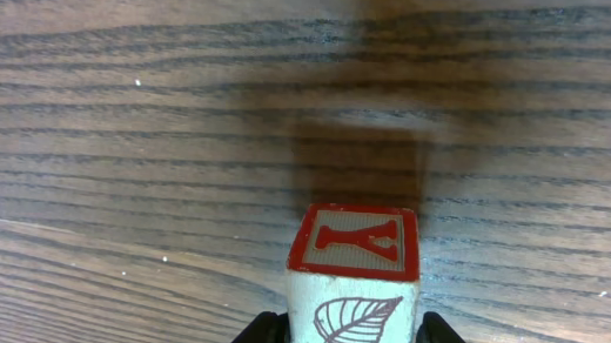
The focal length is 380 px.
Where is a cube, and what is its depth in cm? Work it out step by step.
Pixel: (353, 267)
Edges: (288, 282), (418, 292)
Size in pixels = sqrt((418 - 288)^2 + (292 - 282)^2) = 130 px
Real size: about 2.9 cm
Distance = focal length * real size / size in pixels = 380 * 2.9 / 130 = 8.5 cm
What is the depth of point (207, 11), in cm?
8.7
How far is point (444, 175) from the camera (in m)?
0.10
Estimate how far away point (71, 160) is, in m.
0.11
